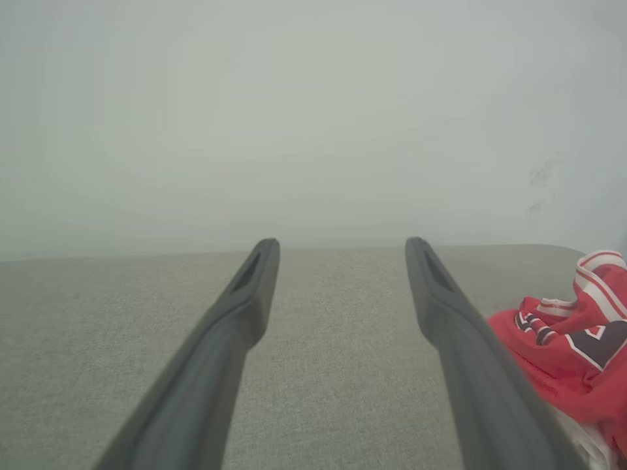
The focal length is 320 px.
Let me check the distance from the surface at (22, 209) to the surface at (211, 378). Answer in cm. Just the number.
68.3

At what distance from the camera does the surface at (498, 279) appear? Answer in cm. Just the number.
43.2

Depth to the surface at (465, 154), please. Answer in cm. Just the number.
66.2

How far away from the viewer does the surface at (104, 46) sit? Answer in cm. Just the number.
48.7

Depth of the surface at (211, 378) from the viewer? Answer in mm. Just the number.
68

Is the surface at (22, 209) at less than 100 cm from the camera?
yes

